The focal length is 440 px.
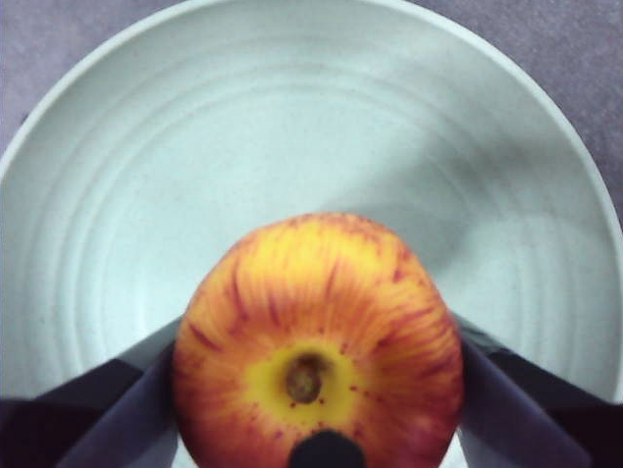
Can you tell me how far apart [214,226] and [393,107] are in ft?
0.250

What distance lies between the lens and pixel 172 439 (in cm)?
10.9

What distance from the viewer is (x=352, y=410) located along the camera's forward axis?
8.8 cm

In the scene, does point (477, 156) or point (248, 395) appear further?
point (477, 156)

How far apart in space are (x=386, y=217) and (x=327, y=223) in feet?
0.209

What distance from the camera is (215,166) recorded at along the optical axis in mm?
159

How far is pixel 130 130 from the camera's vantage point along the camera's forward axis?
0.157 metres

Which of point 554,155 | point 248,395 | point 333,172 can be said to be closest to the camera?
point 248,395

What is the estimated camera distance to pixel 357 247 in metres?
0.091

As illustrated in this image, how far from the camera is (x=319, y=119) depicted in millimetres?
157

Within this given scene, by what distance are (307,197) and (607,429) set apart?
11.1 centimetres

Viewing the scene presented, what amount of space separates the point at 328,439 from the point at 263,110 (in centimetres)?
12.0

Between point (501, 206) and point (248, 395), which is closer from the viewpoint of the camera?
point (248, 395)

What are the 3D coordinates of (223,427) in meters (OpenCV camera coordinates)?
(-0.017, 0.038, 0.088)

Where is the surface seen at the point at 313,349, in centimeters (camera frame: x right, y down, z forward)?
(0.0, 2.3, 8.7)

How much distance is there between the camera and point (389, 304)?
8.7 centimetres

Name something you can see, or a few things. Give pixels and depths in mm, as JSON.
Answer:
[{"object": "apple", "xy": [318, 332], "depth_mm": 87}, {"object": "plate", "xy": [194, 146], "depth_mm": 160}]

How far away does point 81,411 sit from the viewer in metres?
0.073
